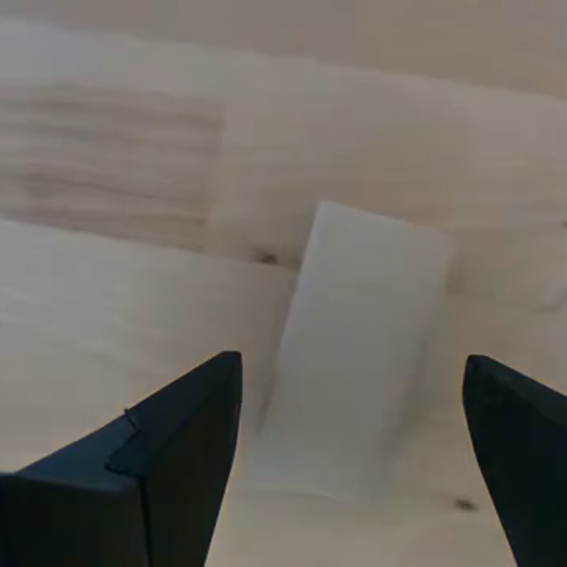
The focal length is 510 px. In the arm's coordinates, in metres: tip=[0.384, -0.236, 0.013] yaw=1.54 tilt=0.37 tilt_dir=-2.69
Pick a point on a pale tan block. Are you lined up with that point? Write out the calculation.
Pale tan block: at (350, 355)
Going straight down, the gripper lands at: (362, 362)
Offset right in the picture ≈ -0.003 m
Offset up in the picture ≈ 0.002 m
Picture right, in the arm's axes = (cos(yaw), sin(yaw)) = (cos(1.54), sin(1.54)) = (0.031, 1.000)
Picture up, in the arm's axes = (-sin(yaw), cos(yaw)) = (-1.000, 0.031)
Move = offset right · picture right + offset up · picture up = -0.003 · (0.031, 1.000) + 0.002 · (-1.000, 0.031) = (-0.002, -0.003) m
Goal = tip + move = (0.384, -0.236) + (-0.002, -0.003) = (0.382, -0.239) m
Length of the move = √((-0.002)² + (-0.003)²) = 0.004 m
Lined up (within 0.02 m)? 0.004 < 0.02, so yes
